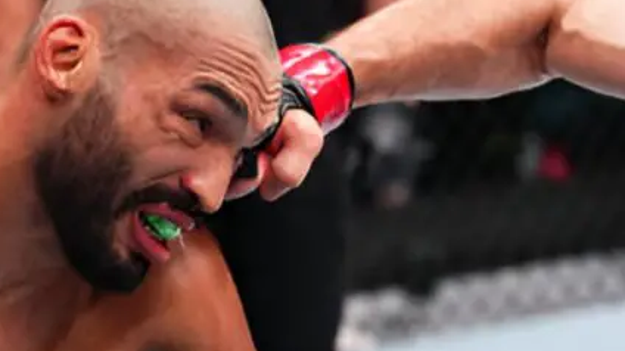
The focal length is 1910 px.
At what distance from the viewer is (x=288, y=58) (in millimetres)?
1852

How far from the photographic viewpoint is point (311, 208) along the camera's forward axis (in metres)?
2.63

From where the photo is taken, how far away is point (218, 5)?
4.86 ft

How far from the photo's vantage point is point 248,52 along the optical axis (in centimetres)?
149

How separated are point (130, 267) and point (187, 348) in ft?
0.46

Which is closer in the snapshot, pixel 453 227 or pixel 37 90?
pixel 37 90

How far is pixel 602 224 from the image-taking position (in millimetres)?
4844

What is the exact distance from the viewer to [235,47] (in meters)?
1.48

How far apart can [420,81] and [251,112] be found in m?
0.46

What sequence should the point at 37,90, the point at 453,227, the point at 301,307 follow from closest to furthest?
the point at 37,90, the point at 301,307, the point at 453,227

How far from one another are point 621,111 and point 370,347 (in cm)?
105

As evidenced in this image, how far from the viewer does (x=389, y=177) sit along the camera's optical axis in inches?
172

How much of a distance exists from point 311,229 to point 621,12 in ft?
2.75

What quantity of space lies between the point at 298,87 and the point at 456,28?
24cm

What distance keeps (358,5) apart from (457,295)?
32.3 inches

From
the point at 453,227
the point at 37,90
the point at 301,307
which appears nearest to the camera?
the point at 37,90

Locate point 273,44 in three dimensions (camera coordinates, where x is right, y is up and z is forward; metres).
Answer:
(-0.03, 0.10, 1.54)

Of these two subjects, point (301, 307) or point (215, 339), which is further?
point (301, 307)

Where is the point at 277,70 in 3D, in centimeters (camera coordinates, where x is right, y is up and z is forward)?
(-3, 8, 153)

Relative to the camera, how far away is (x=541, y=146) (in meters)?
4.78

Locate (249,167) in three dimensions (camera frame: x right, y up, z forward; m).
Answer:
(-0.05, 0.01, 1.62)

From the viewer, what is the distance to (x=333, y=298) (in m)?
2.68
